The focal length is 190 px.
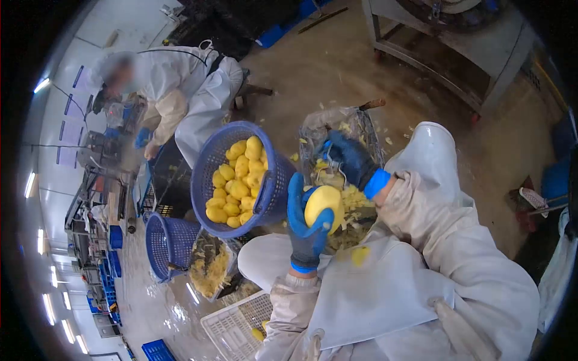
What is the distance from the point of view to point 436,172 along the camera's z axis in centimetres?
30.4

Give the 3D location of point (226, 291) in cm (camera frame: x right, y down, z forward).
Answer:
(-43.9, 59.8, 91.5)

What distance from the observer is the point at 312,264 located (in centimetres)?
32.2

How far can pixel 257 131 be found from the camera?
630mm

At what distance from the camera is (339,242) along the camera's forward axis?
833mm

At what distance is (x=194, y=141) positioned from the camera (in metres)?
0.757

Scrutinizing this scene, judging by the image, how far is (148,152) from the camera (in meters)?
0.713

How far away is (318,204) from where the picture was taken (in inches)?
11.85

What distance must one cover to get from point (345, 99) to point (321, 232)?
92.0 cm

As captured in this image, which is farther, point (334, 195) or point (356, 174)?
point (356, 174)

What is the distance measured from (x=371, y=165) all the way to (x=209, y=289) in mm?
1104

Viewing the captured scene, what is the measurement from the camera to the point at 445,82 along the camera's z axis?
612mm

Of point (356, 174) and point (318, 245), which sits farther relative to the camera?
point (356, 174)

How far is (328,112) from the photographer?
0.617 meters

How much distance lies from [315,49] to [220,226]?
1.330 meters

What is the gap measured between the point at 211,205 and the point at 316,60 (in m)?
1.154

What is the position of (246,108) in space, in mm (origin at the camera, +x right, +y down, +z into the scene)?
(-386, -573, 1170)

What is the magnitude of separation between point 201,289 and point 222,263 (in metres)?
0.233

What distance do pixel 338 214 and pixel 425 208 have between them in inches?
5.84

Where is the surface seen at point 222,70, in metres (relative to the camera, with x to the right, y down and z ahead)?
(-0.391, -0.597, 0.723)
